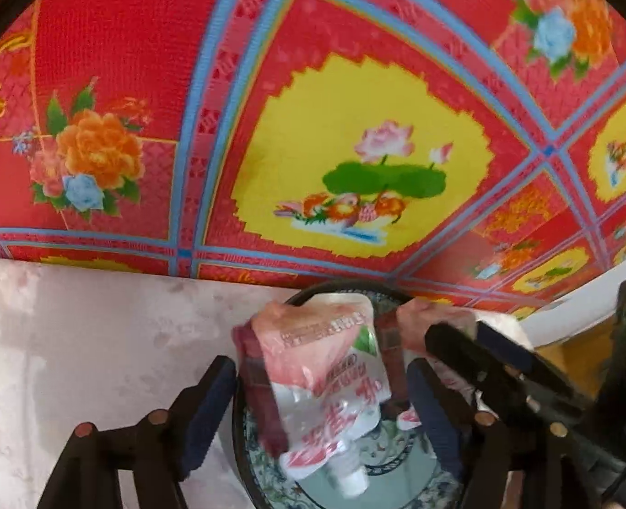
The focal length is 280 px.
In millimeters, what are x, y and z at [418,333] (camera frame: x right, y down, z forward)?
(58, 42, 140)

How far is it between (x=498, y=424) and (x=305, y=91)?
0.395 ft

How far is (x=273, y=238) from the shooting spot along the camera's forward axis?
0.482 feet

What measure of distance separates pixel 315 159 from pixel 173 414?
0.338ft

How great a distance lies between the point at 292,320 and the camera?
104mm

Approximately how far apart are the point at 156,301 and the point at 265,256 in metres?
0.07

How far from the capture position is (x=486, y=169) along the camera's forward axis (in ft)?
0.38

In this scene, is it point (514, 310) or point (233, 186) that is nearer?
point (233, 186)

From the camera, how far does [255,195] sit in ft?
0.39

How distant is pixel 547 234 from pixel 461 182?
131 mm

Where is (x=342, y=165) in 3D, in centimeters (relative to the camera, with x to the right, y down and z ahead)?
(1.2, -3.7, 11.2)

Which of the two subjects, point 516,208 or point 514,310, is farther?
point 514,310

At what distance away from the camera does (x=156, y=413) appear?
0.06m

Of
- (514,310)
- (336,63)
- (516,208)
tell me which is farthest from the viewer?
(514,310)

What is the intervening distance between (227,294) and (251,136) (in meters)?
0.09

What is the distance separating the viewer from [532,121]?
87 mm

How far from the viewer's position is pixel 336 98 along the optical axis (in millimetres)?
85

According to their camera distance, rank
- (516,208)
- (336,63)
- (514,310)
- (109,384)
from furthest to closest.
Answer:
(514,310)
(516,208)
(109,384)
(336,63)

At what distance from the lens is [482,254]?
188mm

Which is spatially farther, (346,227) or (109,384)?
(346,227)

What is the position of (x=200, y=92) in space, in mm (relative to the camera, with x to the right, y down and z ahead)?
(-36, -54, 75)

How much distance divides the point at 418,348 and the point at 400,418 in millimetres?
44

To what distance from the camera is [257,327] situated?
99mm
